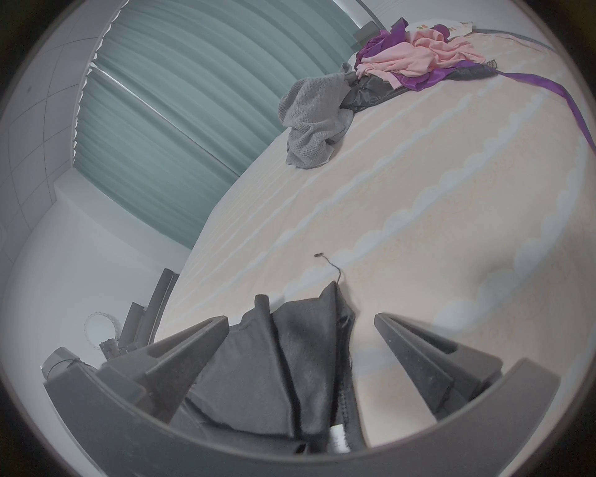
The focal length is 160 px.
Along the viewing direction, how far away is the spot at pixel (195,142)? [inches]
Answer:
50.7 in from the camera.
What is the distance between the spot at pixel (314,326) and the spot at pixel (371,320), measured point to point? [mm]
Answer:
I get 38 mm.
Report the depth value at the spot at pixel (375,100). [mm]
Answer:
It's about 240 mm away.
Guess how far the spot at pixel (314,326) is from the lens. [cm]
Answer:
Around 10.2 cm.
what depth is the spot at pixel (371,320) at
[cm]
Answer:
9.0 cm from the camera.
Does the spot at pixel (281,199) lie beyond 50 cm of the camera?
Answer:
no
